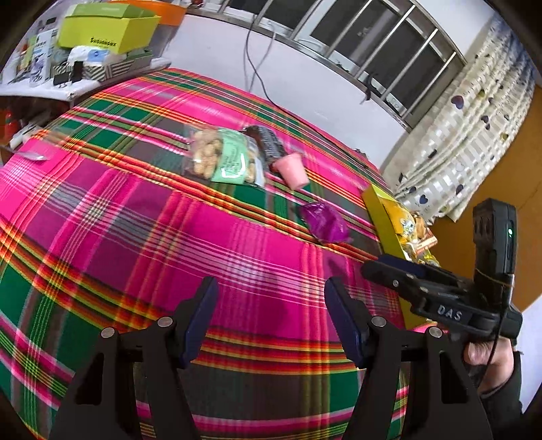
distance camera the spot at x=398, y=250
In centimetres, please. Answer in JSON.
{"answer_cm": 27.3}
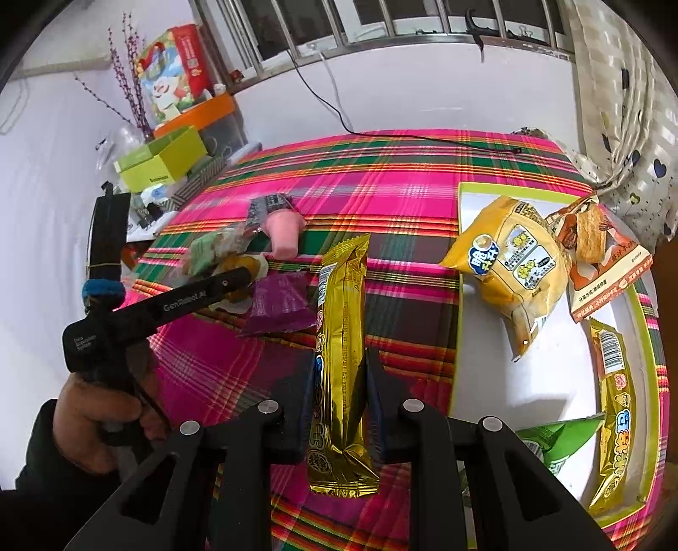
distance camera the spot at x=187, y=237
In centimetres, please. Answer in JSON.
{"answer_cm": 38.7}
